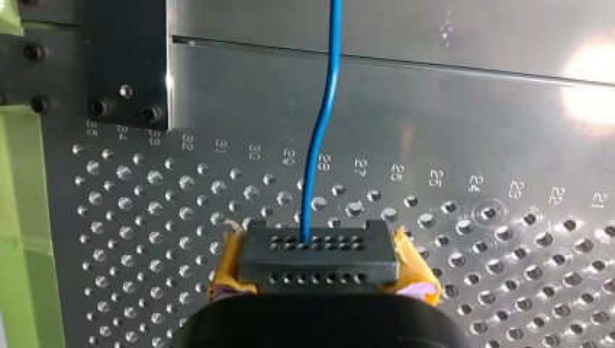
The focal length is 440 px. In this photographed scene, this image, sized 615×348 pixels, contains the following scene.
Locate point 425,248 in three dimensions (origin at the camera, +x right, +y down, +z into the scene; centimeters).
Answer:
(6.5, 3.5, 24.4)

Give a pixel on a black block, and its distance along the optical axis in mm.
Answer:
(319, 279), 111 mm

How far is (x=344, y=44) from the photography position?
0.217 meters

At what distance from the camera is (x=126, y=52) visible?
0.237m

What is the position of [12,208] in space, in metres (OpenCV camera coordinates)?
(-0.196, 0.014, 0.289)

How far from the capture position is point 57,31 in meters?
0.244

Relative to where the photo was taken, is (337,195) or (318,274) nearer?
(318,274)

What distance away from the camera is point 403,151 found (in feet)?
0.752

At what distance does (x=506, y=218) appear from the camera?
23.1cm

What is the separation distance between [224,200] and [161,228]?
0.047 m

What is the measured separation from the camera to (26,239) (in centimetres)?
29.5

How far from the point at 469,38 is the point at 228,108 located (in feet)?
0.416

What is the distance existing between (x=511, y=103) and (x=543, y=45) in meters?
0.029

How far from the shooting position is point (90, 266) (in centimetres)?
29.3

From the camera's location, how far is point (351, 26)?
21.4 cm

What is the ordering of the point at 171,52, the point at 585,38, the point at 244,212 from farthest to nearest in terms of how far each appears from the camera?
1. the point at 244,212
2. the point at 171,52
3. the point at 585,38

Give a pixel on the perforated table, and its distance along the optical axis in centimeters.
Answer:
(470,108), 21.6 centimeters

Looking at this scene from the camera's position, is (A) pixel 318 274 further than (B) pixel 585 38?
No

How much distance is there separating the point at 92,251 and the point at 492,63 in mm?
263
